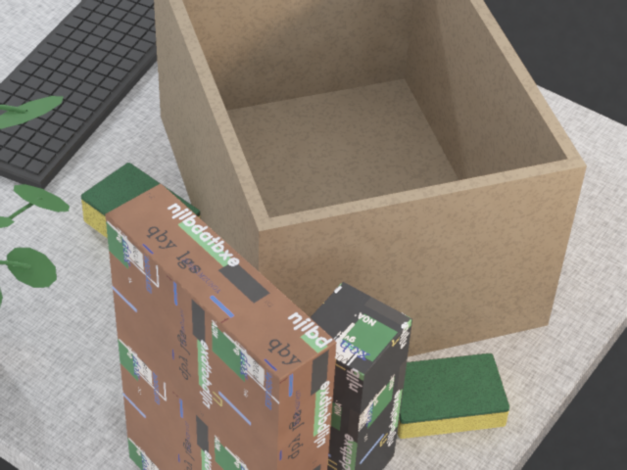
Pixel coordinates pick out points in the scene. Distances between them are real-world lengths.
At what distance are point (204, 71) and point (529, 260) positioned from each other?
35.0cm

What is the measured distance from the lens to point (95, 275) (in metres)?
1.443

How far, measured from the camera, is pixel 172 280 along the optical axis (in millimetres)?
1024

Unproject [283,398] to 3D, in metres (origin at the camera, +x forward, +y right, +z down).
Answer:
(0.983, -0.021, 0.112)

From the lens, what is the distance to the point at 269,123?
160.4cm

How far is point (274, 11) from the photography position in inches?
60.43

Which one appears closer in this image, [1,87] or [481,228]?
[481,228]

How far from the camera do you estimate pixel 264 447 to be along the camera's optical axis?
1.041m

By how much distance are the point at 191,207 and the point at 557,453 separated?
46.19 inches

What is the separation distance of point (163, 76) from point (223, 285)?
22.14 inches

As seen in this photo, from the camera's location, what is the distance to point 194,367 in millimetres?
1071

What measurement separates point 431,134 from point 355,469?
1.654 ft

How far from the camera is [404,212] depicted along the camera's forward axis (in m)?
1.231

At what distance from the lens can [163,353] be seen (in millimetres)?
1108

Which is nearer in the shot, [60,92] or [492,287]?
[492,287]

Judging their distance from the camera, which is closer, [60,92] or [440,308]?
[440,308]

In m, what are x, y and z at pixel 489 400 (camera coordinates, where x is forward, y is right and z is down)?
(1.316, 0.162, 0.153)

